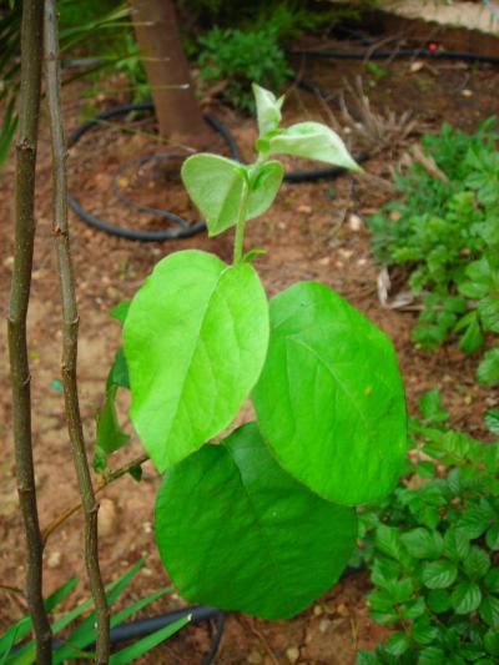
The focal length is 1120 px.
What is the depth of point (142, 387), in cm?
44.6
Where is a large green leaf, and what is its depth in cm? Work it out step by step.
Position in the image: (331, 397)
Edges: (301, 285), (361, 502)
Apparent size = √((361 − 301)² + (502 − 285)²) = 225 px
Actual size ≈ 9.3 cm
Distance = focal length × actual size ÷ apparent size = 1120 × 9.3 ÷ 225 = 46.3 cm
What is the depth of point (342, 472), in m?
0.46
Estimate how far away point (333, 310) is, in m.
0.47
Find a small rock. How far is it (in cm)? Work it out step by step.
Position in the image: (106, 518)
Edges: (105, 537), (107, 499)
Apparent size = √((107 − 105)² + (537 − 499)²) = 38 px
Actual size ≈ 3.3 cm
Distance = focal length × actual size ÷ apparent size = 1120 × 3.3 ÷ 38 = 97.3 cm
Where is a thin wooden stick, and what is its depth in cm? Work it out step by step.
Position in the image: (97, 490)
Edges: (41, 535), (145, 454)
Apparent size = √((145 − 41)² + (535 − 454)²) = 132 px
Actual size ≈ 6.1 cm
Distance = focal length × actual size ÷ apparent size = 1120 × 6.1 ÷ 132 = 51.8 cm
